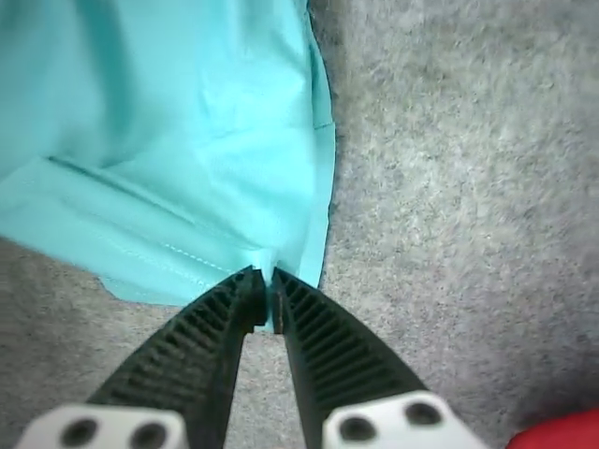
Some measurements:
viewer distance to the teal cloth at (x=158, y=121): 181 millimetres.
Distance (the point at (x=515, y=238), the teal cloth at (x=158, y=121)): 171 millimetres.
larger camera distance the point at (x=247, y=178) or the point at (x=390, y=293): The point at (x=390, y=293).
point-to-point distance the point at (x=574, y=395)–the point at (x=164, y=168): 255 millimetres.
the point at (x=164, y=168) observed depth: 187 millimetres.
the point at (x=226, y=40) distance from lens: 162 millimetres.
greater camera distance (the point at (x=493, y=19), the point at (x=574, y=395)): The point at (x=574, y=395).
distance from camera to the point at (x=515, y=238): 202 millimetres.
